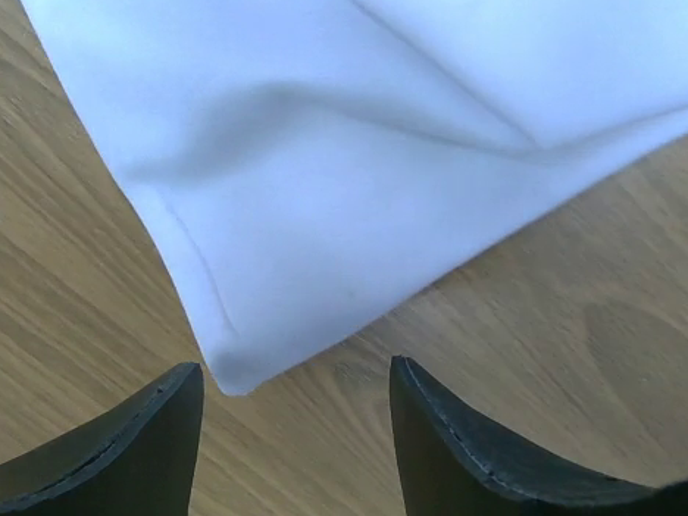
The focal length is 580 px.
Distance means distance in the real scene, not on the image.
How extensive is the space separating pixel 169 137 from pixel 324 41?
0.162 feet

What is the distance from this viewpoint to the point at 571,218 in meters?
0.153

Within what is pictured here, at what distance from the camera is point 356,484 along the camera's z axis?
0.203m

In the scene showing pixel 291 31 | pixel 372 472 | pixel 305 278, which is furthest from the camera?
pixel 372 472

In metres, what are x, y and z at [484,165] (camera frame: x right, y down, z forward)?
(0.033, -0.021, 0.139)

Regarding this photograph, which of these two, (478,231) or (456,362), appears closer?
(478,231)

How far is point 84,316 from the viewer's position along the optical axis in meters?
0.184

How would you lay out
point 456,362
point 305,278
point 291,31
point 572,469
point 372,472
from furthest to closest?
point 372,472 > point 456,362 > point 305,278 > point 291,31 > point 572,469

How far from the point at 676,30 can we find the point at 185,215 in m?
0.118

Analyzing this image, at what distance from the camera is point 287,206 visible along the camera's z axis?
150 mm

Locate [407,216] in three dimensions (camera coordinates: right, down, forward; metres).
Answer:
(0.016, -0.010, 0.146)

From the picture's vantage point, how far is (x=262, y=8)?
0.422 feet

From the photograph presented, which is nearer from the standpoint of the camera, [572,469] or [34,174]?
[572,469]

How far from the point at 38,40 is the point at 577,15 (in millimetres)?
127

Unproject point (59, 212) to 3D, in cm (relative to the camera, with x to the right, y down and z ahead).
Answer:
(-8.4, -1.4, 16.9)

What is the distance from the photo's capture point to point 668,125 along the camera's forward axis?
127 millimetres

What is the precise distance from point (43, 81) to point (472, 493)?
14.7cm

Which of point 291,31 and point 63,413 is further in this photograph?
point 63,413

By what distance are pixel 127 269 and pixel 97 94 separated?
0.053 m

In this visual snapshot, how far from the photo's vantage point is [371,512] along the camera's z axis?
8.20 inches

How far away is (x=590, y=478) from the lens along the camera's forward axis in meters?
0.073

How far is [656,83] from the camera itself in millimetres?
117
